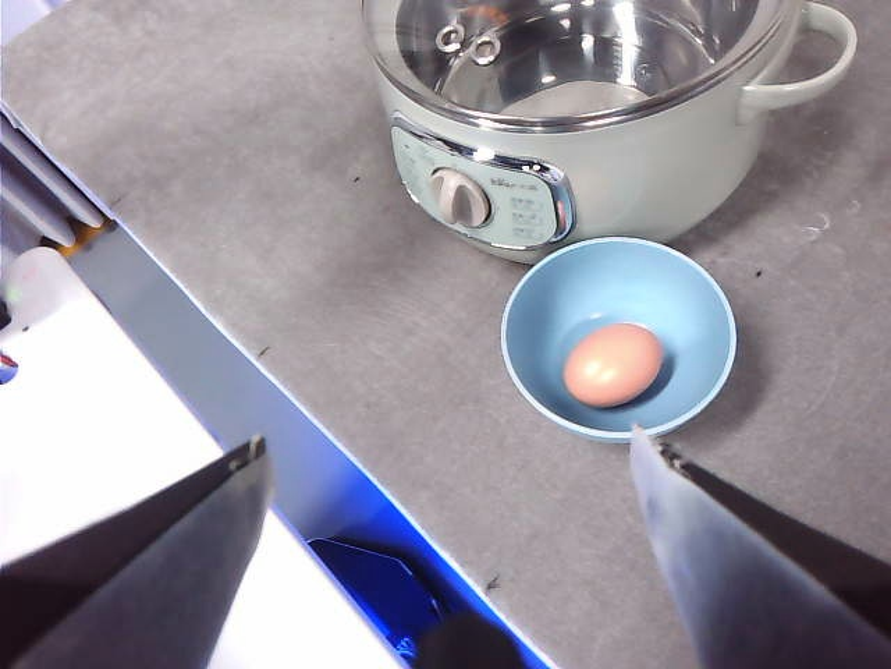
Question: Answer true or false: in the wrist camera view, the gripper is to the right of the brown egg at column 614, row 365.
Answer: False.

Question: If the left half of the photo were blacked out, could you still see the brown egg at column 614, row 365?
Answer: Yes.

